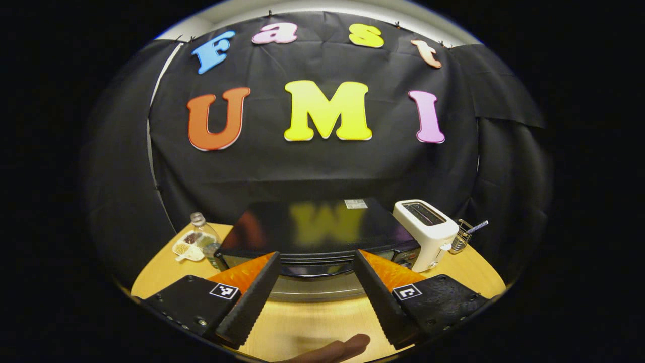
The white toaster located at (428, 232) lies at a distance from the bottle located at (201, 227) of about 46.2 centimeters.
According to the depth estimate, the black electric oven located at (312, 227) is 26.0 centimeters from the camera.
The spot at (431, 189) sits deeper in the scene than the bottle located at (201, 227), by 39.9 centimeters.
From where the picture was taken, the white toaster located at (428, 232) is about 26.7 centimeters away.
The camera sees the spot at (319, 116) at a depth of 56.0 centimeters.
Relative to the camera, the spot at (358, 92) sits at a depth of 54.2 centimeters.
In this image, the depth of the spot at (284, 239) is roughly 22.5 centimeters.
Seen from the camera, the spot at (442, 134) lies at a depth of 56.2 centimeters.
